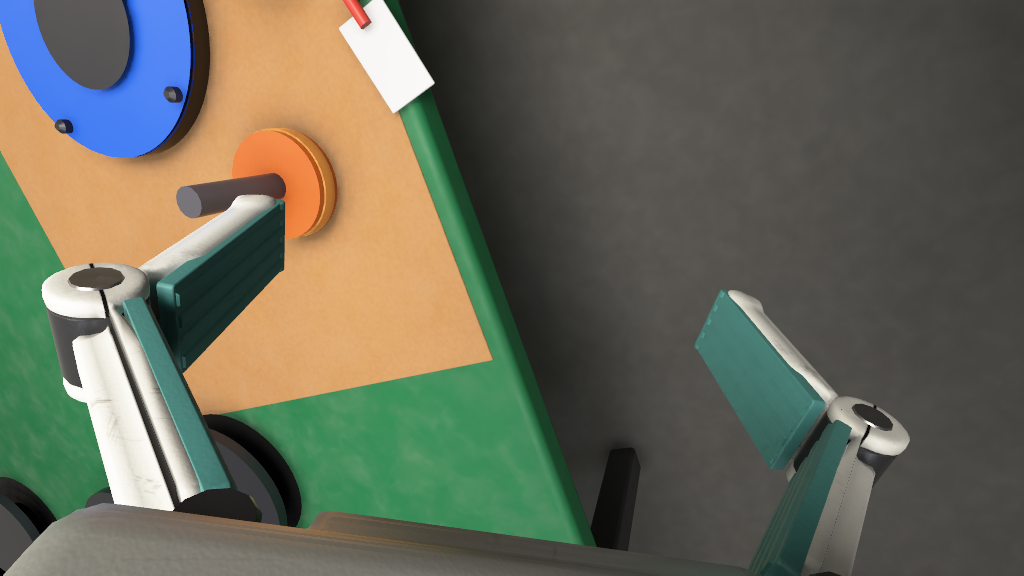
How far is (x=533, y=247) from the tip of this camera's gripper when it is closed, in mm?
1095

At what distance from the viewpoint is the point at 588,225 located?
1199 mm

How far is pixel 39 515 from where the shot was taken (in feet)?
3.290

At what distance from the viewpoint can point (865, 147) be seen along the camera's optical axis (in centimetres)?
97.7

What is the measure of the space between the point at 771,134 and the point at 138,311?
1.139 m

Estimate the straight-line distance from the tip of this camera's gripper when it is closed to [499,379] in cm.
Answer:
39.1

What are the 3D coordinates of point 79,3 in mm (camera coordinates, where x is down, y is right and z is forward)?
(-296, -449, 530)

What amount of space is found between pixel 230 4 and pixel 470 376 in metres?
0.450

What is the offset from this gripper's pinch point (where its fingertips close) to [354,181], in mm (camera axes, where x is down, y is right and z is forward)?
(-107, -161, 355)

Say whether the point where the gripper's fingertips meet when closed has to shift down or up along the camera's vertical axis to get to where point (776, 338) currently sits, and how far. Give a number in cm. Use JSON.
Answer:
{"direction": "down", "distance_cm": 1.8}

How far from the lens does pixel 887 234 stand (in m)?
1.010

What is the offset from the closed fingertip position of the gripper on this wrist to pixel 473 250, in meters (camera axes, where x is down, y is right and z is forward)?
(-0.035, -0.037, 0.346)

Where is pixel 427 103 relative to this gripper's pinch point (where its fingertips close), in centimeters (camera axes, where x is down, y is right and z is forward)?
(-17.8, -8.1, 32.9)

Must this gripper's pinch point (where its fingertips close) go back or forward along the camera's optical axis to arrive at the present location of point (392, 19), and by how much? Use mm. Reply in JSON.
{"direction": "forward", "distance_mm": 289}

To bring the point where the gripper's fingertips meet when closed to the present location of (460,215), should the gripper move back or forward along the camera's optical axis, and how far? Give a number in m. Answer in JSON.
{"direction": "forward", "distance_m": 0.339}

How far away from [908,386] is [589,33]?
1.009 meters

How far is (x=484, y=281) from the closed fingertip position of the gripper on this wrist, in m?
0.354

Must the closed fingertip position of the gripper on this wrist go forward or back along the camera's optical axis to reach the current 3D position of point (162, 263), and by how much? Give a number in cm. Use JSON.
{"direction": "back", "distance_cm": 5.9}

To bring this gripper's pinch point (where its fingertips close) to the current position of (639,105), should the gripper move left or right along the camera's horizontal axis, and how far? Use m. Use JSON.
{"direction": "right", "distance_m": 0.273}

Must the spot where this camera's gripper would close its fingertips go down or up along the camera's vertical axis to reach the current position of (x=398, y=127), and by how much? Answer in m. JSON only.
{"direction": "up", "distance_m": 0.151}
